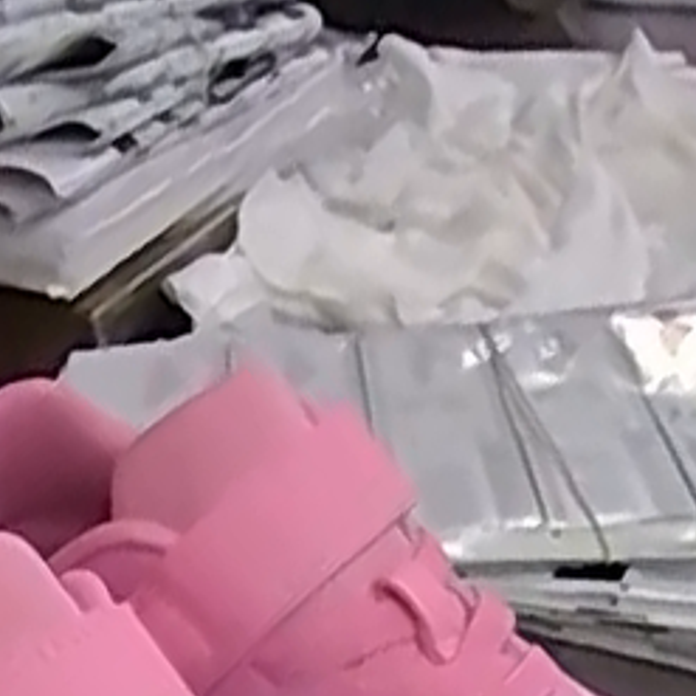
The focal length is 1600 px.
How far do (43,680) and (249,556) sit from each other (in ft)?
0.169

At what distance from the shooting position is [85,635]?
0.249 meters

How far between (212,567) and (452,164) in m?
0.483

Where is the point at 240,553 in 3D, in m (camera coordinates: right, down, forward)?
(-0.019, 0.036, 0.280)

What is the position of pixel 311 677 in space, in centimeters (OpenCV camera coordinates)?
(-0.6, 5.7, 27.3)

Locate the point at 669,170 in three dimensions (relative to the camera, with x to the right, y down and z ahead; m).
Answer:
(0.147, -0.081, 0.733)

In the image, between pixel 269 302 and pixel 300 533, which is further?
pixel 269 302

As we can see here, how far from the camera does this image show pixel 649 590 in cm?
41.3

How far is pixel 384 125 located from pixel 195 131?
13.5 centimetres

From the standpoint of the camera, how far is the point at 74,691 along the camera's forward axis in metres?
0.241

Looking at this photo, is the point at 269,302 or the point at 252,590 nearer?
the point at 252,590

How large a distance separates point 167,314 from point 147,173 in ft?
0.182

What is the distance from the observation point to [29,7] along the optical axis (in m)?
0.597

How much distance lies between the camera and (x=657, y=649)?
0.412 m

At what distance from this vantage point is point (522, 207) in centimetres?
69.9

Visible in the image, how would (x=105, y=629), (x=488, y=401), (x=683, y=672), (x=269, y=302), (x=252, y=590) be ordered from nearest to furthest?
(x=105, y=629), (x=252, y=590), (x=683, y=672), (x=488, y=401), (x=269, y=302)

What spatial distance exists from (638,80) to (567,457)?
37.0 centimetres

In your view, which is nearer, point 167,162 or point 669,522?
point 669,522

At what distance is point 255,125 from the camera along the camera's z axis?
2.311ft

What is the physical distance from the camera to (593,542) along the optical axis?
42.6cm

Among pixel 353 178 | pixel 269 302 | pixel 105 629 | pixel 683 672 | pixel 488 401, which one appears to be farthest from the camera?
pixel 353 178

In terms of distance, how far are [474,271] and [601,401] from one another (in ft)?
0.519

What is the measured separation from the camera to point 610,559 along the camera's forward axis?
1.395 feet
